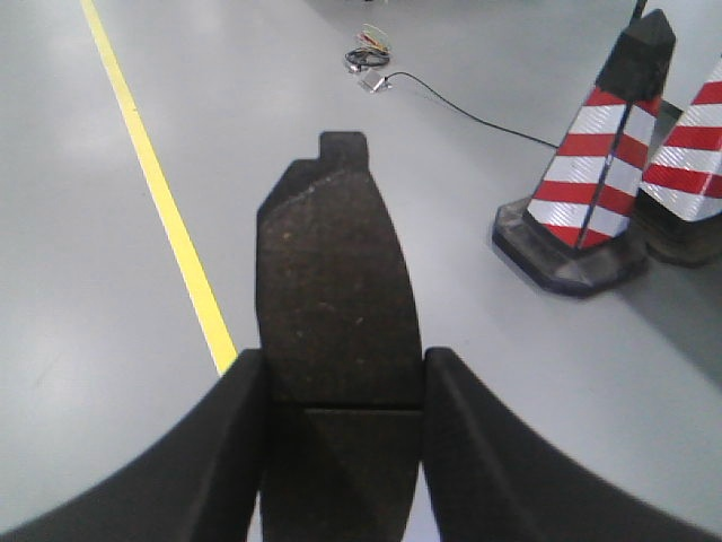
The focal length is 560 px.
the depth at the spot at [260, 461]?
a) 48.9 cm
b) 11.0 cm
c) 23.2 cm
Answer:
b
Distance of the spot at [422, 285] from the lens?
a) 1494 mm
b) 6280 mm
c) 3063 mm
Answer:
a
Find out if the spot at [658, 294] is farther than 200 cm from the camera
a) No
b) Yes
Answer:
a
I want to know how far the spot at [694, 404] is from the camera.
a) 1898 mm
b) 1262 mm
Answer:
b
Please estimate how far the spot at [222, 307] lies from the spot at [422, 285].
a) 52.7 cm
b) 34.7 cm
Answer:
a
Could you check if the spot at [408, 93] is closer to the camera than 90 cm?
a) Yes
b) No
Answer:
b
